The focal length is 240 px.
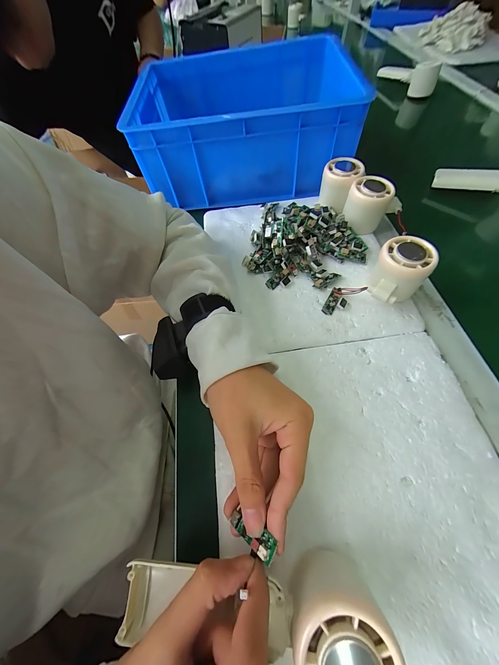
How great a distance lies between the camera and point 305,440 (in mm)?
173

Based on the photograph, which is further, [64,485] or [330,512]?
[64,485]

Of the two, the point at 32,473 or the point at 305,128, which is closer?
the point at 32,473

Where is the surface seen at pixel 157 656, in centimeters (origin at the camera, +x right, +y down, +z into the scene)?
(-4.7, 16.7, 12.5)

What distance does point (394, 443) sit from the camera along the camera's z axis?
222 mm

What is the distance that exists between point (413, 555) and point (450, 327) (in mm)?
236

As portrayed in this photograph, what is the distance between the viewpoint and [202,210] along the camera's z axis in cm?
41.5

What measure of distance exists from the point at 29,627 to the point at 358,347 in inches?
16.14

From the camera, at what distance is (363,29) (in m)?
1.017

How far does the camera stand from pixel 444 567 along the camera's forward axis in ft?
0.596

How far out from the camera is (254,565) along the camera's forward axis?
15.2 centimetres

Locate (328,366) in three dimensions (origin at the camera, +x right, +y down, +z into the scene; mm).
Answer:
(85, 37, 261)

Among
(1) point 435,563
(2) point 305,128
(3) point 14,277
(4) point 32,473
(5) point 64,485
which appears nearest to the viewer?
(3) point 14,277

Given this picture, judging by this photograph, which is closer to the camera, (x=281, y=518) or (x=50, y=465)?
(x=281, y=518)

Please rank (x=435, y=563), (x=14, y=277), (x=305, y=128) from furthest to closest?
(x=305, y=128) → (x=435, y=563) → (x=14, y=277)

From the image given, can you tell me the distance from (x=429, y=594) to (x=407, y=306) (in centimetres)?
25.5

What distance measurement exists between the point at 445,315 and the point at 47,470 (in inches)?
18.00

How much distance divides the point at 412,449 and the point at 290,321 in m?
0.171

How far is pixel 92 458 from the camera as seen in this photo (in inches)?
9.88

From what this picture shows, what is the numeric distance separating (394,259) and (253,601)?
302 millimetres

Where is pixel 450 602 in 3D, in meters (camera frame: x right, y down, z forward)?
(0.143, 0.193, 0.173)

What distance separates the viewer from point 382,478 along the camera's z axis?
0.209 meters

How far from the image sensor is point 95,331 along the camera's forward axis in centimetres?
20.8
